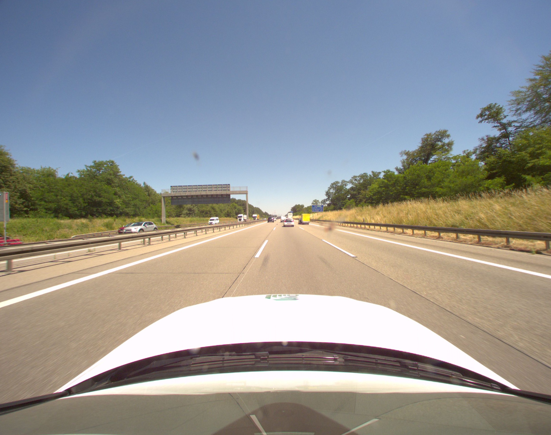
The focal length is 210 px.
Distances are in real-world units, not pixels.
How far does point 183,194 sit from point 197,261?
46.1 m

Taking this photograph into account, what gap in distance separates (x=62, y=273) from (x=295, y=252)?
23.6 feet

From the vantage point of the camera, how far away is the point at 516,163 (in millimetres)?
22555

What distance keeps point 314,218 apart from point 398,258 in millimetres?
66765

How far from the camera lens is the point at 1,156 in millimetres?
32326

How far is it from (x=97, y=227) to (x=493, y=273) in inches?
1631

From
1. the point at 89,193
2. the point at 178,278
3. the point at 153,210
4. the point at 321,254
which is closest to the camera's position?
the point at 178,278

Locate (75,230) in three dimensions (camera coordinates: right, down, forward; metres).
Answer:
(-26.81, 1.89, 27.17)

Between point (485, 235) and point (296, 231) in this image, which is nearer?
point (485, 235)

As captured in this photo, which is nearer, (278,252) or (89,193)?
(278,252)

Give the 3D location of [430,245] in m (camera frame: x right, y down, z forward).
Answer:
(7.69, 1.46, 10.47)

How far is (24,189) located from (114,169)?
17567 mm

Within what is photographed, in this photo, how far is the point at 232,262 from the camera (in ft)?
22.7

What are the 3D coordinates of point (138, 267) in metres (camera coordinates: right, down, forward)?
(-4.14, 1.49, 6.07)

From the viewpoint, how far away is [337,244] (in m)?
10.9

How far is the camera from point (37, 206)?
3300 centimetres

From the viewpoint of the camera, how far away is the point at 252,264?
6.46 meters

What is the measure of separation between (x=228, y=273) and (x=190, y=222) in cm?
6364

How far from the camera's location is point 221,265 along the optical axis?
640 cm

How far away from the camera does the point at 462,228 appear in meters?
11.7

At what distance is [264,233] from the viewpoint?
60.1ft

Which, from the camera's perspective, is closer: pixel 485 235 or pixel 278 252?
pixel 278 252

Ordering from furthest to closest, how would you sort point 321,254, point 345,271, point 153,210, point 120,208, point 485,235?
point 153,210
point 120,208
point 485,235
point 321,254
point 345,271
